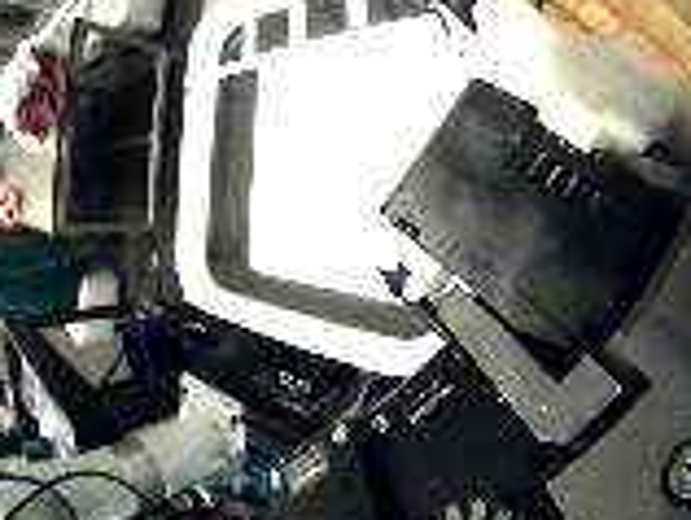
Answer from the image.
So how far is point (129, 98) from point (146, 111)? I need it in mm. Roughly is fine. 279mm.
how far away is point (124, 290) from the camera in this shot
I need it in mm. Roughly is fine. 1726mm.
Looking at this photo, is point (129, 98) farther from the camera than point (356, 102)? Yep.
